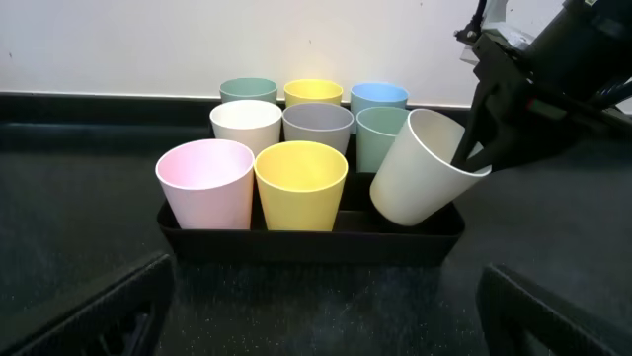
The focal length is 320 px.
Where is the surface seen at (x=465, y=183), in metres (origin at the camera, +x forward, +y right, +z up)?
(0.232, 0.114, -0.003)

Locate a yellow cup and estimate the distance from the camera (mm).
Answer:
(301, 183), 301 mm

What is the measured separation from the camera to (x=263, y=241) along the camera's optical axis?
260 mm

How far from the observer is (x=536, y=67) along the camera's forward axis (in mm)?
190

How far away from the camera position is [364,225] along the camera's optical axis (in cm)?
32.3

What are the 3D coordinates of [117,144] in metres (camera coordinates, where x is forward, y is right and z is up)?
(0.448, -0.270, 0.048)

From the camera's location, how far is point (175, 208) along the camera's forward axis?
0.250 metres

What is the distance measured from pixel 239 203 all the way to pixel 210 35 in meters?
0.280

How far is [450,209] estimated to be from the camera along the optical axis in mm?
287

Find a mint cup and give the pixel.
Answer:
(380, 133)

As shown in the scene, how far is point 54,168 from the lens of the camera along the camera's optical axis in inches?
15.47

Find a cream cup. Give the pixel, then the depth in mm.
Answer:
[420,171], 238 mm

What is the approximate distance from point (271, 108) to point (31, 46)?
36.0 centimetres

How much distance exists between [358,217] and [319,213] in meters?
0.091

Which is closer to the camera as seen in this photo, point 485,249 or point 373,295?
point 373,295

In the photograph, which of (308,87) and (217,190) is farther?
(308,87)

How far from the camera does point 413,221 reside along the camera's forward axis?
0.276m

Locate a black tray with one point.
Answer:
(297, 242)

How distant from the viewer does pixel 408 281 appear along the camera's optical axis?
0.869 feet

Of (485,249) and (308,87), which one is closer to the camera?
(485,249)

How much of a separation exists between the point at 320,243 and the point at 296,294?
0.143 ft
